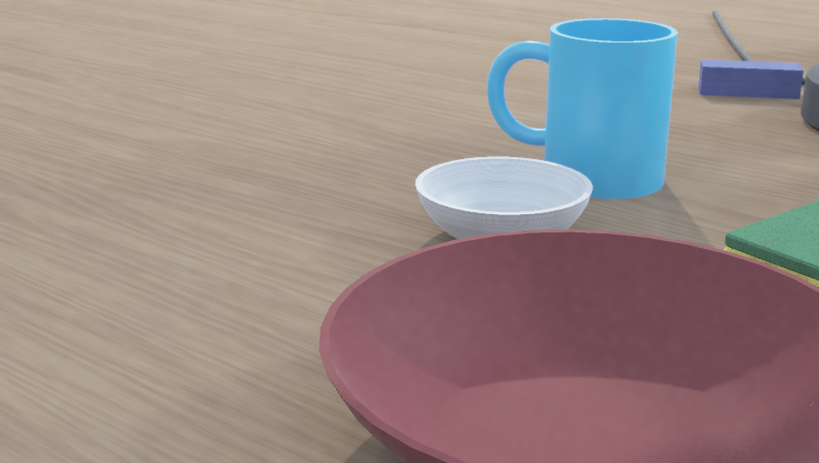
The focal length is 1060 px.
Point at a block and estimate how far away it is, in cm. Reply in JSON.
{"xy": [750, 79], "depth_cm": 76.4}
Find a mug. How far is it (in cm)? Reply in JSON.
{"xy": [600, 101], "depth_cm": 55.0}
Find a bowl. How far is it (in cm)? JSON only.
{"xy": [502, 195], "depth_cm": 54.4}
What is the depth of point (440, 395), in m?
0.365
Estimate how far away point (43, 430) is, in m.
0.357
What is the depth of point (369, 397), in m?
0.335
